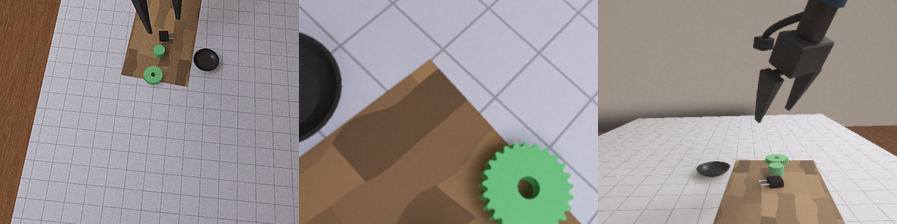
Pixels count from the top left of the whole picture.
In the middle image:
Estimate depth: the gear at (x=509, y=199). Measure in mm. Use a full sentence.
Seen from the camera, the gear at (x=509, y=199) lies at a depth of 272 millimeters.
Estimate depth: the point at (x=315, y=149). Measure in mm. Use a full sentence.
Seen from the camera, the point at (x=315, y=149) lies at a depth of 276 millimeters.
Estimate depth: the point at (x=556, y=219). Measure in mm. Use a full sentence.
Seen from the camera, the point at (x=556, y=219) lies at a depth of 272 millimeters.
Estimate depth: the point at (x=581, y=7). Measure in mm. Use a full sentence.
Seen from the camera, the point at (x=581, y=7) lies at a depth of 341 millimeters.
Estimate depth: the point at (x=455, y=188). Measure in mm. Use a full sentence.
Seen from the camera, the point at (x=455, y=188) lies at a depth of 281 millimeters.
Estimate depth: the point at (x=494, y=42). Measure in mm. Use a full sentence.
Seen from the camera, the point at (x=494, y=42) lies at a depth of 320 millimeters.
